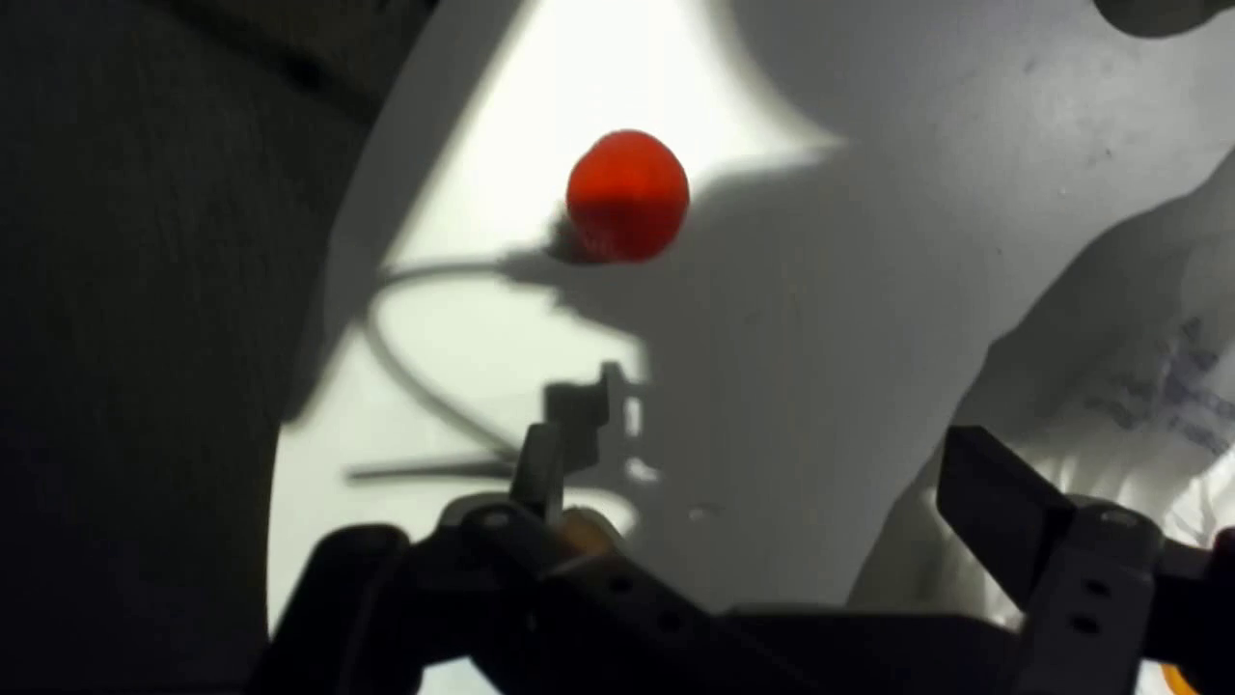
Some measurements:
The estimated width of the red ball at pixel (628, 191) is 4 cm.
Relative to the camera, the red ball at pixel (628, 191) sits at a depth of 23 cm.
